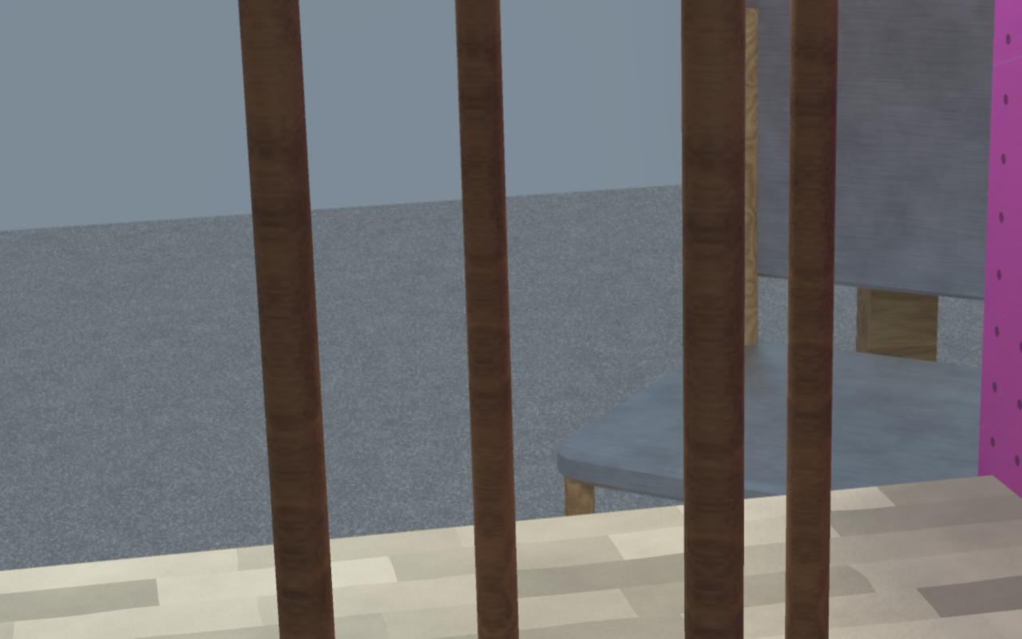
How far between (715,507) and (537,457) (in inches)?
113.82

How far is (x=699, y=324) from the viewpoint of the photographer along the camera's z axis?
0.972 feet

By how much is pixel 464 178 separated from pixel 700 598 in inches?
5.39

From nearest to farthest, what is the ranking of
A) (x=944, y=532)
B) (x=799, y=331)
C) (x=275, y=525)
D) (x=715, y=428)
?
(x=715, y=428) → (x=275, y=525) → (x=799, y=331) → (x=944, y=532)

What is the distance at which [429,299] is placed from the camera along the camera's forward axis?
13.611ft

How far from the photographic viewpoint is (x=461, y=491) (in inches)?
119.98

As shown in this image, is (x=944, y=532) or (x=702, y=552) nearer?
(x=702, y=552)

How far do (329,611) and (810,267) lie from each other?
0.128 meters

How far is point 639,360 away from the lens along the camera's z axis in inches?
144.99

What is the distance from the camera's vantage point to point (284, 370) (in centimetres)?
31.7

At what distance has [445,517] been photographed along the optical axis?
294.3cm

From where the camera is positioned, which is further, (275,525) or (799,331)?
(799,331)

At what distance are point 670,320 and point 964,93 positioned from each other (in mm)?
1989

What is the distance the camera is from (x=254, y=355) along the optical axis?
3790 mm

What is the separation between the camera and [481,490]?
0.434 meters

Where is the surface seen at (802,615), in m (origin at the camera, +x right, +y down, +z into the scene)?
(0.061, 0.062, 0.421)

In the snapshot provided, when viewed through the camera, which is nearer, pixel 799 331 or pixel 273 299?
pixel 273 299

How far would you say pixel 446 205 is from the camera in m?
5.020

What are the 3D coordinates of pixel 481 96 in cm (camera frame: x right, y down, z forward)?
(-0.6, -4.6, 41.0)

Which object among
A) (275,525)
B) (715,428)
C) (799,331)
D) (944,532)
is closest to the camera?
(715,428)

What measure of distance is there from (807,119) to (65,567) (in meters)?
0.333

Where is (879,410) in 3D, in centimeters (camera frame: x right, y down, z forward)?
(35.5, 8.7, 192.2)

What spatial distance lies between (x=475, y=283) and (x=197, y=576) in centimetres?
23.7
